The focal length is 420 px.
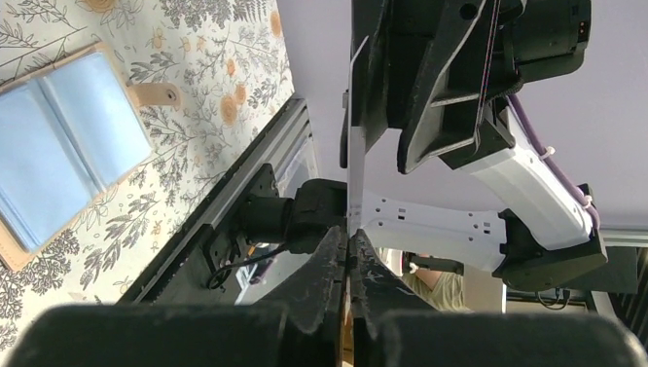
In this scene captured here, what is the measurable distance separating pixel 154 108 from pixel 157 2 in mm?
104

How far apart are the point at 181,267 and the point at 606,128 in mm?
704

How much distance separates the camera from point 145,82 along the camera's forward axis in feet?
1.32

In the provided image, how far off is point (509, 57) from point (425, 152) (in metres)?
0.14

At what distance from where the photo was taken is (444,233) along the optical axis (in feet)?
1.60

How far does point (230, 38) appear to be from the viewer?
54.6 cm

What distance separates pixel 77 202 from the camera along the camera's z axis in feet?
1.06

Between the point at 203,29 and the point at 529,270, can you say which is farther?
the point at 203,29

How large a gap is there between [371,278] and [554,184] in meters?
0.36

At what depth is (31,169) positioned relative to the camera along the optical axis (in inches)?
11.34

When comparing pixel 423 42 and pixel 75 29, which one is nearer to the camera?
pixel 423 42

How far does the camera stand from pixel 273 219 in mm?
545

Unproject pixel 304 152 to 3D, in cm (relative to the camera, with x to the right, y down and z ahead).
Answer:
(-3.6, -5.9, 79.9)

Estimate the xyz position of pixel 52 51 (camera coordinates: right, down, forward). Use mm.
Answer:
(-195, -95, 312)

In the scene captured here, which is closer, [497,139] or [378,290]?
[378,290]

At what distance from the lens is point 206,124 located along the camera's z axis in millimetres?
500

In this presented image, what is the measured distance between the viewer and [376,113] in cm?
19.0

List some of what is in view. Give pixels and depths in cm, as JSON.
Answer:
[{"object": "wallet", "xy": [35, 164], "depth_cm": 29.0}]
